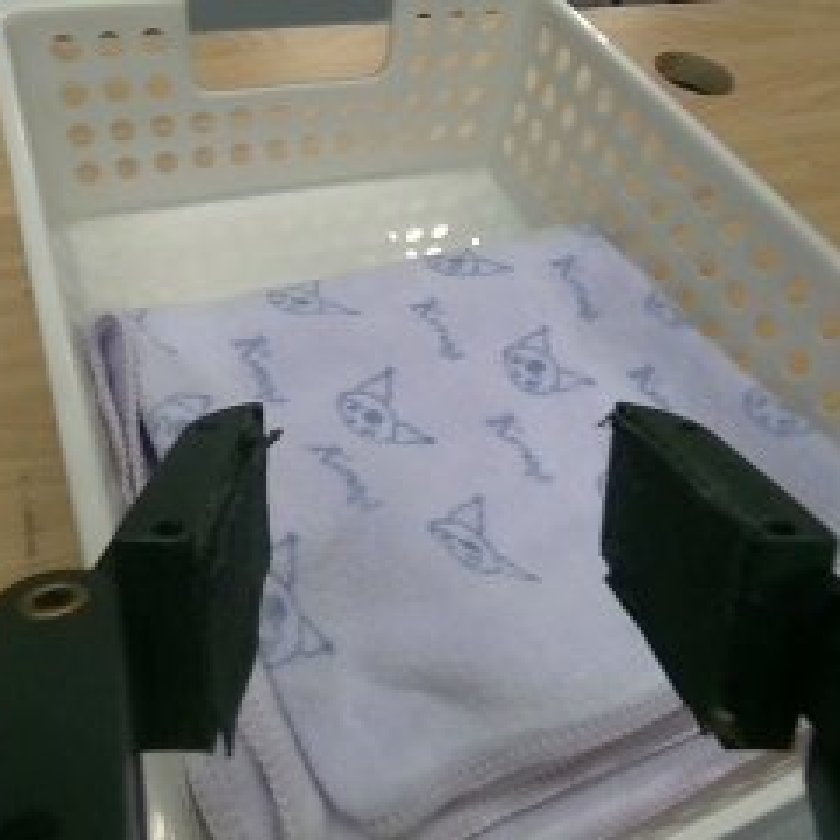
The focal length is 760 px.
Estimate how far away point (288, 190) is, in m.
0.324
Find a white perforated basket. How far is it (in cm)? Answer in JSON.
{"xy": [204, 194], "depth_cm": 31.0}
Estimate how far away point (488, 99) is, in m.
0.328
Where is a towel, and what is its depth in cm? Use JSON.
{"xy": [460, 673], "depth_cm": 17.1}
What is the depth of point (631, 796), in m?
0.169
